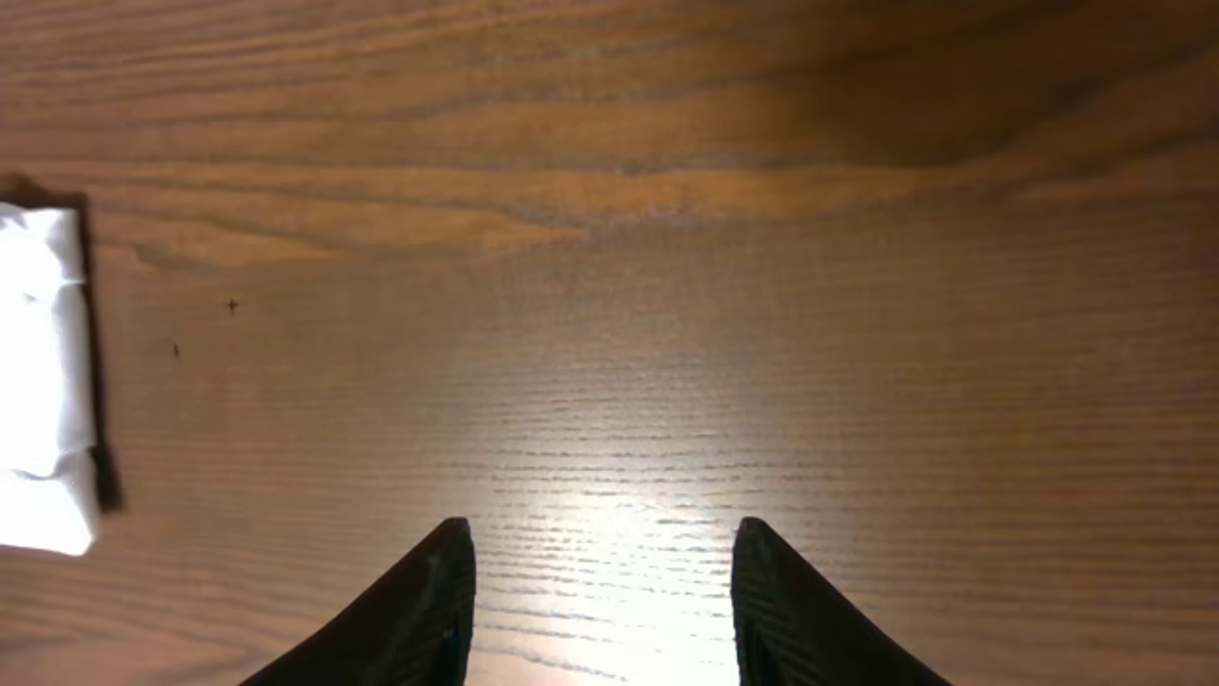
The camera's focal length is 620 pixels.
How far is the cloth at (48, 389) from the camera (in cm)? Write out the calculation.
Real size ≈ 15.7 cm
Opposite edges: (48, 210), (48, 549)
Size in pixels = 549 - 210 = 339 px
Distance = focal length × real size / size in pixels = 620 × 15.7 / 339 = 28.7 cm
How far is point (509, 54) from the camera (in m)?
0.224
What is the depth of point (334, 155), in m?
0.245
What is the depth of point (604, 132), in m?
0.220
